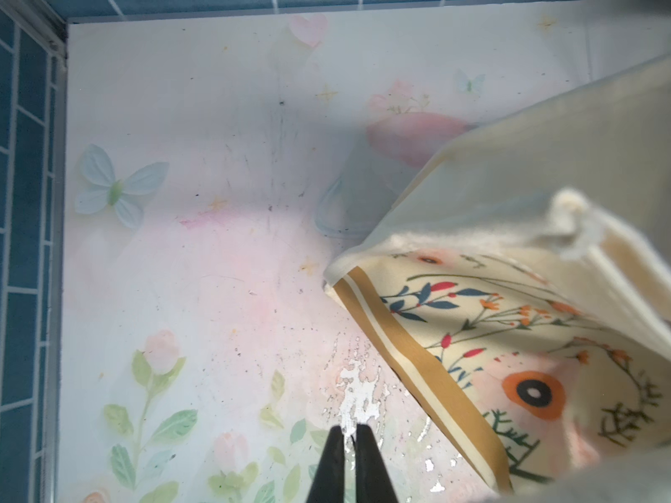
Estimate how far the point at (284, 198) lies from the point at (124, 208) in the physical scene. I need it in m. Round it. Tell me briefly. -> The distance separating the point at (124, 208) and the point at (284, 198) is roughly 0.20 metres.
please estimate depth for the point at (443, 57)
I need it in m. Round it. Tell me briefly. -> Relative to the camera, the point at (443, 57) sits at a depth of 0.40 metres.
Looking at this photo, what's the depth of the point at (262, 177) (m)? Round it. Tell me briefly. -> From the viewpoint of this photo, the point at (262, 177) is 0.37 metres away.
Find the distance between the point at (337, 388) and the camera. I need it in m. Round it. Tell me briefly. -> The point at (337, 388) is at a depth of 0.32 metres.
What is the Euclidean distance between the point at (309, 290) and the point at (337, 388) (m)? Round it. Tell me briefly. -> The distance from the point at (309, 290) to the point at (337, 388) is 0.11 metres.
